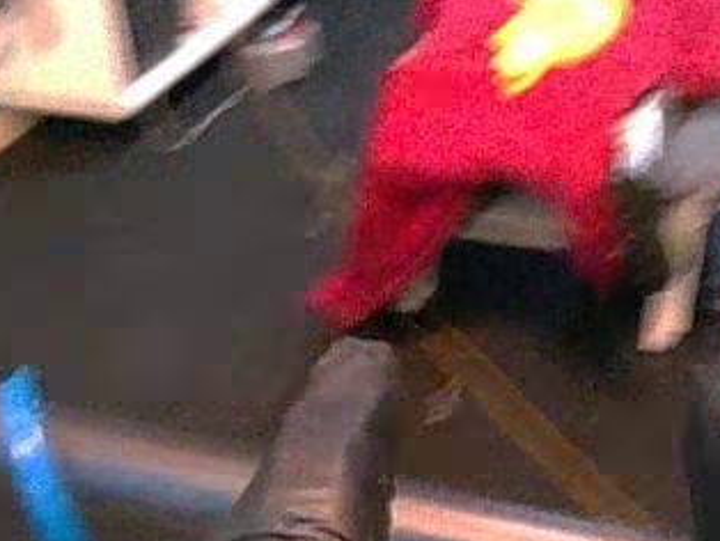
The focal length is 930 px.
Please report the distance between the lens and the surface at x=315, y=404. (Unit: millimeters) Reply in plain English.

Measured from the camera, the surface at x=315, y=404 is 88 millimeters away.

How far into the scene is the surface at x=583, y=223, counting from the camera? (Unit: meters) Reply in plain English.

The surface at x=583, y=223 is at a depth of 1.225 meters.

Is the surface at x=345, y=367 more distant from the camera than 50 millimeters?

Yes

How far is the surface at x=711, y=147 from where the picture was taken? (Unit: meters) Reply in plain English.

The surface at x=711, y=147 appears at a camera distance of 1.252 meters.

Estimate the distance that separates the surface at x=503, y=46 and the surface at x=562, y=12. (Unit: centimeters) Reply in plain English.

Straight-line distance, the surface at x=503, y=46 to the surface at x=562, y=12: 10.7 centimeters.

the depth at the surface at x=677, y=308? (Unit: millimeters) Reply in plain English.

From where the picture was taken, the surface at x=677, y=308 is about 1461 millimeters away.

